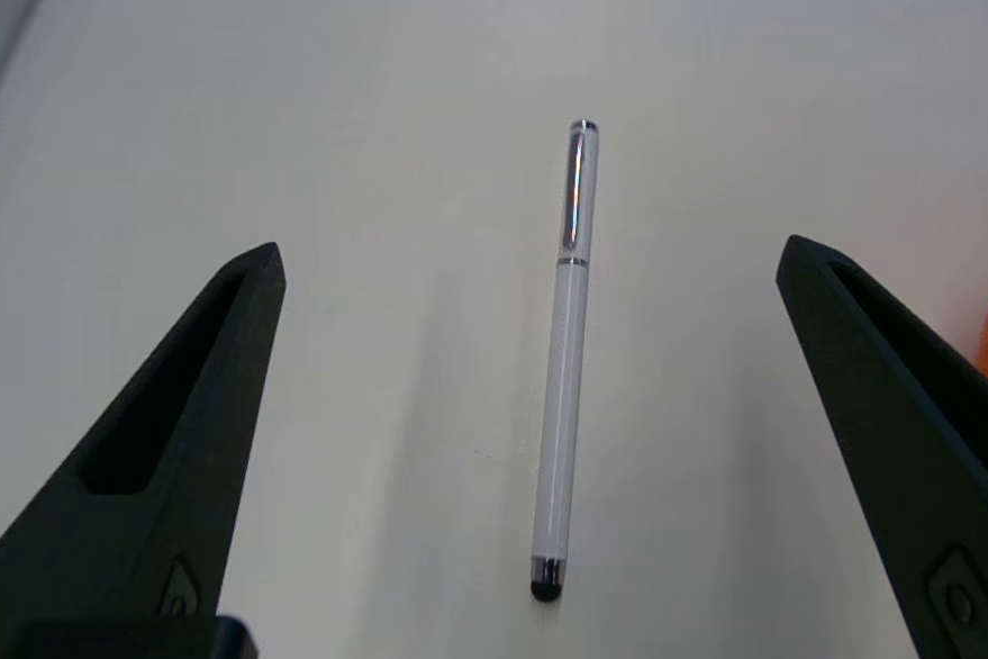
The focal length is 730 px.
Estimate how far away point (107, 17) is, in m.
0.282
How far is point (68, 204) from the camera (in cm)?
25.5
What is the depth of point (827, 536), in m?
0.191
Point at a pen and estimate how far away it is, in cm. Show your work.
Position in the image: (577, 220)
Edges: (545, 601), (582, 120)
Size in the image = √((582 - 545)² + (601 - 120)²) = 482 px
Real size ≈ 14.8 cm
Depth = focal length · real size / size in the image = 730 · 14.8 / 482 = 22.4 cm
